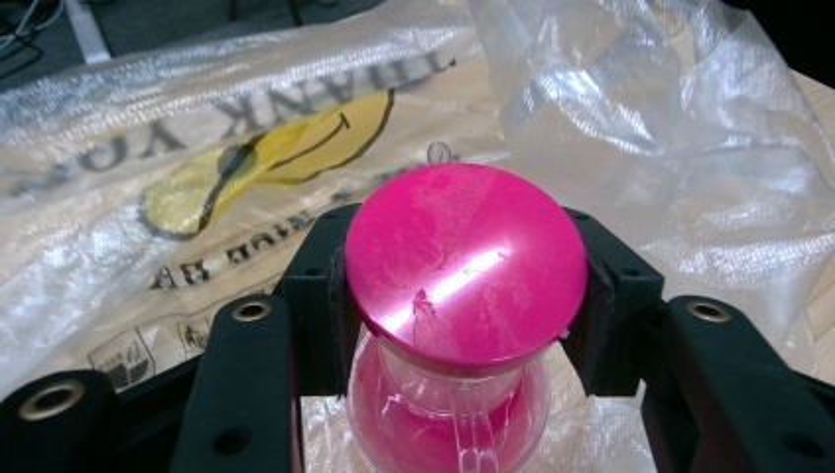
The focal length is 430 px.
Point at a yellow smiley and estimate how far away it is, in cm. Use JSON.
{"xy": [256, 164], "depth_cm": 18.2}
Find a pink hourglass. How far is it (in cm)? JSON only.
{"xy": [463, 296], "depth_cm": 7.3}
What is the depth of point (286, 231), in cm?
21.9
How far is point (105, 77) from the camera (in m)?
0.143
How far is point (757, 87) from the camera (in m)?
0.127
